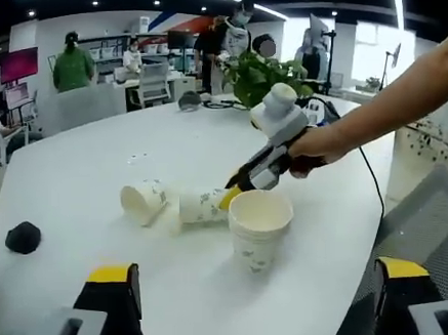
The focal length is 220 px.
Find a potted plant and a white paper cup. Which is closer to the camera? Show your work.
Potted plant: at (252, 74), depth: about 79.6 cm
White paper cup: at (261, 214), depth: about 26.0 cm
Compare the depths: 26.0 < 79.6
Closer: white paper cup
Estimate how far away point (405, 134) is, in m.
4.036
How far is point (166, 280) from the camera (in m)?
0.241
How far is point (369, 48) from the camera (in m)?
4.427
